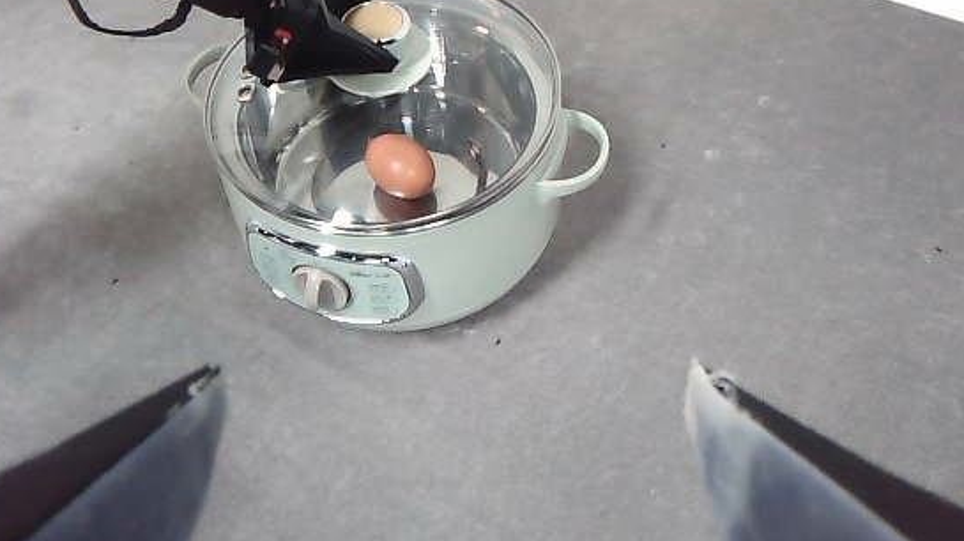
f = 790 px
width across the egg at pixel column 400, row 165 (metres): 0.05
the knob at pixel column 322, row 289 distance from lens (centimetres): 50
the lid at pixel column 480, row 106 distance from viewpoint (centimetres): 61
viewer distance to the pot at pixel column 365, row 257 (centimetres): 49
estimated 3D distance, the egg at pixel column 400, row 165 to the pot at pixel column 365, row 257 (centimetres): 10
